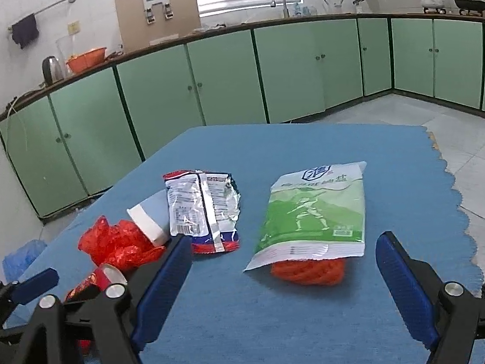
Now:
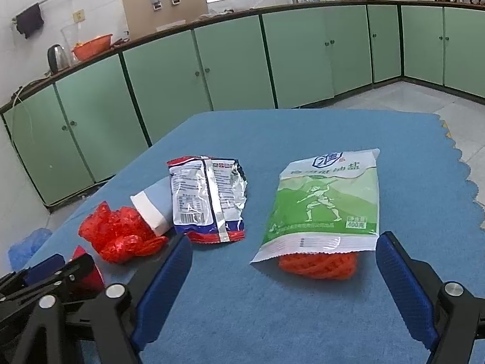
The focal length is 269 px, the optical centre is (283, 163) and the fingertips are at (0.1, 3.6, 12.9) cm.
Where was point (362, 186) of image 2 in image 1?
[349, 197]
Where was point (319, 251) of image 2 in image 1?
[308, 258]
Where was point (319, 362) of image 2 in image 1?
[311, 362]
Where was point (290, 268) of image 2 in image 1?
[282, 275]
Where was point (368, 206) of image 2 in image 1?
[355, 216]
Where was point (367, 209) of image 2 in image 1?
[353, 218]
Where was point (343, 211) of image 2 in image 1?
[331, 221]
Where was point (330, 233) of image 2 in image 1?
[318, 241]
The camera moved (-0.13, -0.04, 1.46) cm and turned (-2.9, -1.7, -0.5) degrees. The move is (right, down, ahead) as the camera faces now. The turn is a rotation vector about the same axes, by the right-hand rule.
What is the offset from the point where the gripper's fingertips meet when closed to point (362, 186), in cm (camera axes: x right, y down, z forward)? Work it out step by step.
Same point in image 1: (349, 197)
Lens distortion: small
Without the rotation = (349, 197) rotated by (2.9, 1.7, 0.5) degrees = (357, 184)
Parallax in x = 357 - 362 = -5 px, too small to triangulate
Estimated depth ≈ 22.7 cm
Right of the camera = (x - centre x) * depth / focal length = (362 - 283) * 22.7 / 269 = 6.7 cm
Down from the camera = (y - centre y) * depth / focal length = (186 - 163) * 22.7 / 269 = 1.9 cm
From the fingertips = (right, down, depth) - fingertips = (6.7, 1.9, 22.7) - (0.1, 3.6, 12.9) = (6.6, -1.7, 9.8) cm
Would closing now pinch that exact spot? no
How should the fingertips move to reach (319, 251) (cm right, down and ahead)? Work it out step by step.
Same point in image 1: (308, 258)
Lens distortion: small
Without the rotation = (308, 258) rotated by (2.9, 1.7, 0.5) degrees = (315, 243)
Parallax in y = 243 - 251 = -8 px, too small to triangulate
Estimated depth ≈ 18.3 cm
Right of the camera ≈ 2.5 cm
Down from the camera ≈ 6.3 cm
From the fingertips = (right, down, depth) - fingertips = (2.5, 6.3, 18.3) - (0.1, 3.6, 12.9) = (2.4, 2.7, 5.4) cm
Would closing now pinch that exact spot? no
